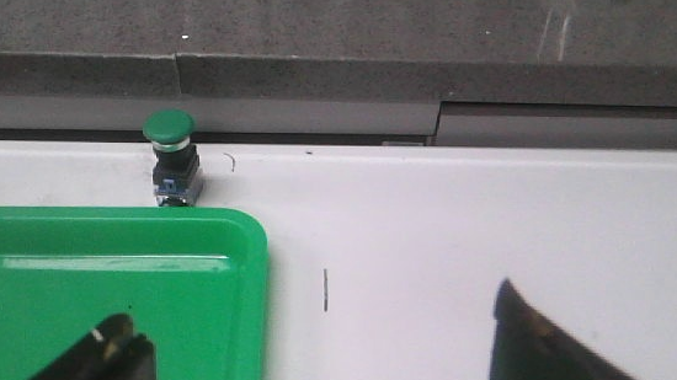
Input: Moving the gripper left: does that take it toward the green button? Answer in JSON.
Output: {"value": true}
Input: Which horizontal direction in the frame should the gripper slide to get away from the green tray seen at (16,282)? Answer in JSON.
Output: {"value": "right"}
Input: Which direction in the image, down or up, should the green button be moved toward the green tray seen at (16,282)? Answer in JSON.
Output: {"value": "down"}
